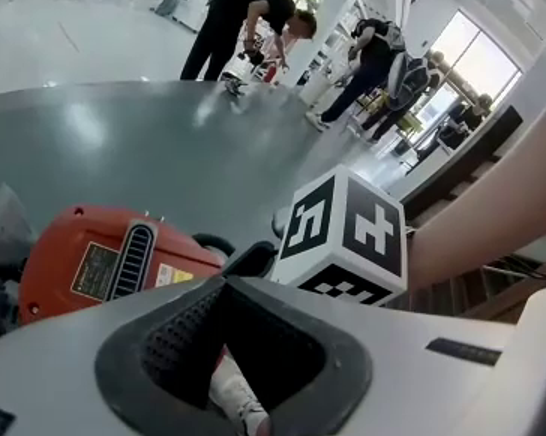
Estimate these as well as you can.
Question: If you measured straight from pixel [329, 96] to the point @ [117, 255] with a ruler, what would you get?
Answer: 3156 millimetres.

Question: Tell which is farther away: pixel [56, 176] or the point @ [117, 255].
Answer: Pixel [56, 176].

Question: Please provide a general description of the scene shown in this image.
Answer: The image shows a tilted, wide-angle view of a bright indoor space with several people standing in the background, near a large window. In the foreground, there is part of a gripper, along with a red device and a white cube bearing black-and-white markers. A smooth grey-green surface extends behind these items.

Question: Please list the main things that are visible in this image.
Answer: People, a marker cube, a red device, a gripper, a shoe, a window

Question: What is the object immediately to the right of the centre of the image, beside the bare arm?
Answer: It is a white cube with black-and-white square markers on its faces.

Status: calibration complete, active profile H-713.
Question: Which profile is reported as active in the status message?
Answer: H-713

